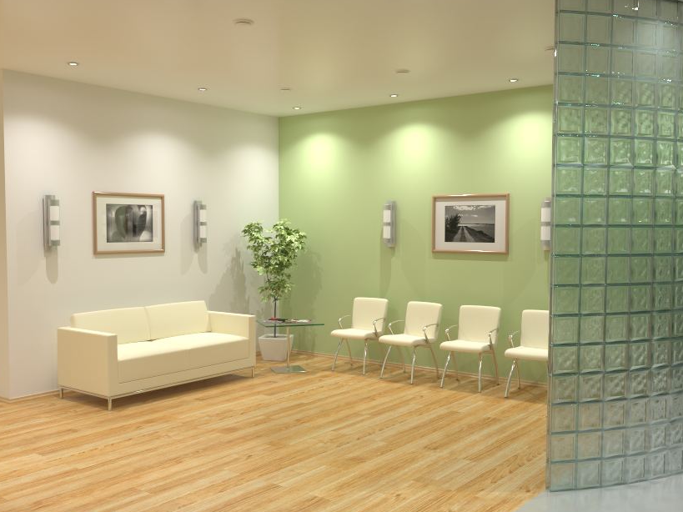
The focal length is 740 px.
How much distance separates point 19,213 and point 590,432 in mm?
5746

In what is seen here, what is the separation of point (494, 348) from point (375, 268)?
190cm

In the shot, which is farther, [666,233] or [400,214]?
[400,214]

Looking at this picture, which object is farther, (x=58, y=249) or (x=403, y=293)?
(x=403, y=293)

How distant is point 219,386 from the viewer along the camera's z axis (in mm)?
8252

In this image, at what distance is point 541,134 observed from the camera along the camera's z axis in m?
8.25

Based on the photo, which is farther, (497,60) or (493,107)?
(493,107)

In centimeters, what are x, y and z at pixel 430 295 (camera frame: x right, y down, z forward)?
(110, 49, 915)

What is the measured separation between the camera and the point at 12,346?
24.3 feet

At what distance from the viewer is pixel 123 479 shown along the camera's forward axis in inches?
204

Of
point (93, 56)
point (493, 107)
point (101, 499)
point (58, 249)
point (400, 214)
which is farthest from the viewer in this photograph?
point (400, 214)

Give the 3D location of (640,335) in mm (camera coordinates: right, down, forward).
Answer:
(2073, 554, 5178)

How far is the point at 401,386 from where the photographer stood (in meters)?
8.31

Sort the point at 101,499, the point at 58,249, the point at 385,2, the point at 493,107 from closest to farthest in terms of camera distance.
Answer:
1. the point at 101,499
2. the point at 385,2
3. the point at 58,249
4. the point at 493,107

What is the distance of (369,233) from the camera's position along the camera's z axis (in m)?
9.67

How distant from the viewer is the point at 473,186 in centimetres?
876

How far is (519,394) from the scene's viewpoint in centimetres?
798

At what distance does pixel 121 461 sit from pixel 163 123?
4598 millimetres

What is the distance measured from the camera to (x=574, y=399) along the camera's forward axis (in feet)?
16.5

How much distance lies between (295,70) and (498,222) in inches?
116

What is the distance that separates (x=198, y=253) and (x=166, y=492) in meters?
4.79

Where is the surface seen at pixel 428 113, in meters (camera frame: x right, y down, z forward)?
(1.06, -1.74, 9.10)

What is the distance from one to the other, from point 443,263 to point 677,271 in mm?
3889
